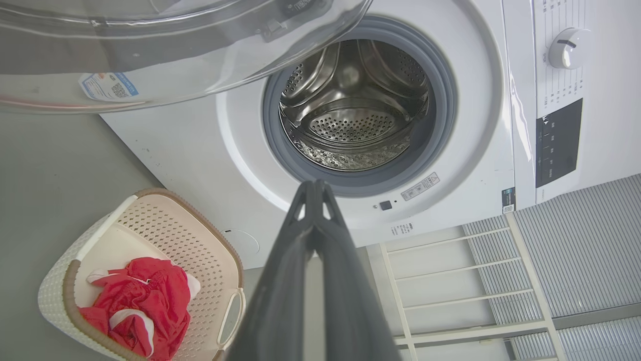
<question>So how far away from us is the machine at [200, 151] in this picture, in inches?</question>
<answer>I'd estimate 19.8 inches.</answer>
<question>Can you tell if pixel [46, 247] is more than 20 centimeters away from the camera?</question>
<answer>yes</answer>
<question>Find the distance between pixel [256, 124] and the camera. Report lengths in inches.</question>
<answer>18.8 inches or so.</answer>
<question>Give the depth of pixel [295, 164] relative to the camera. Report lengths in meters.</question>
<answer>The depth is 0.523 meters.</answer>
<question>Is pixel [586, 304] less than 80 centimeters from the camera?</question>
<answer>no</answer>
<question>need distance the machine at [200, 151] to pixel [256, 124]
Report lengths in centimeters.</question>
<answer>It's about 13.3 centimeters.</answer>
